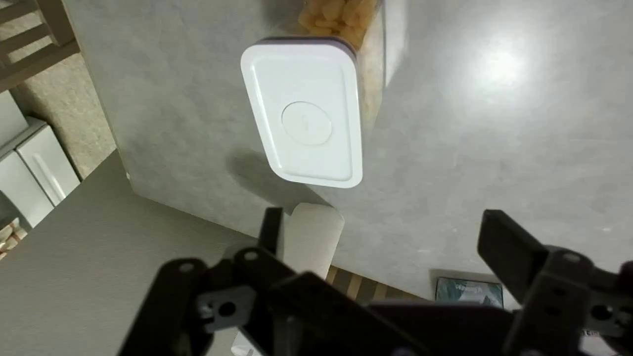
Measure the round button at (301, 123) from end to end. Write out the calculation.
Real size ~ 4.9 cm
Edges: (282, 123), (331, 123)
Apparent size = 331 - 282 = 49 px
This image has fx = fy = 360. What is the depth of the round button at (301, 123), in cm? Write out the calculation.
Depth = focal length * real size / apparent size = 360 * 4.9 / 49 = 36.0 cm
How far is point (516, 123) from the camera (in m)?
0.462
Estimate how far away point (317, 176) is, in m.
0.398
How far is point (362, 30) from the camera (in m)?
0.363
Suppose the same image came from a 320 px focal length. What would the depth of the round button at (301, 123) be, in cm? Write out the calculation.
Depth = focal length * real size / apparent size = 320 * 4.9 / 49 = 32.0 cm
